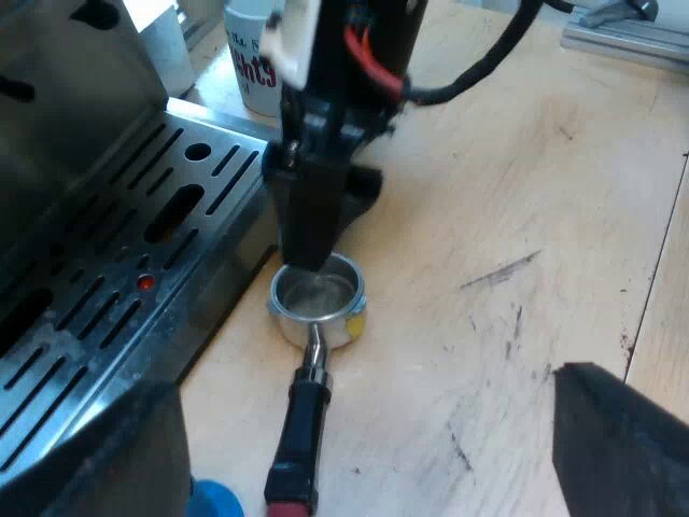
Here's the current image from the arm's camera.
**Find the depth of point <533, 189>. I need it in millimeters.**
505 mm.

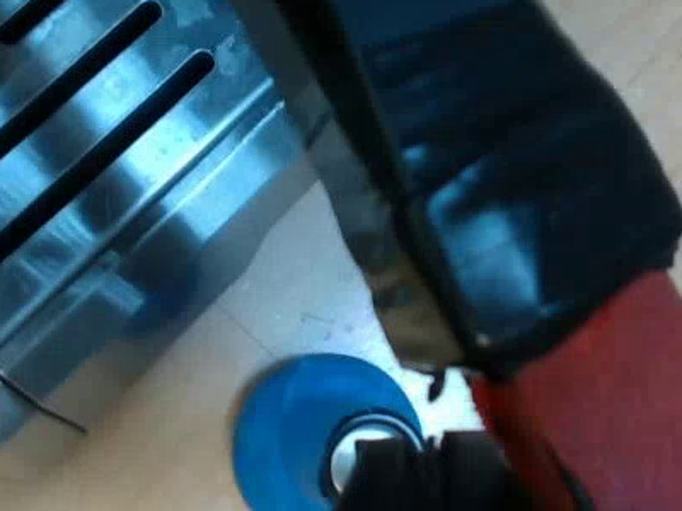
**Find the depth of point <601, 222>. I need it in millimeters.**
96 mm.

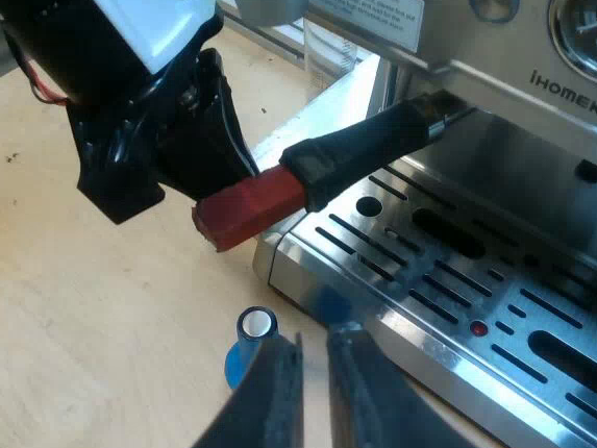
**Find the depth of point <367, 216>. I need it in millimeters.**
454 mm.

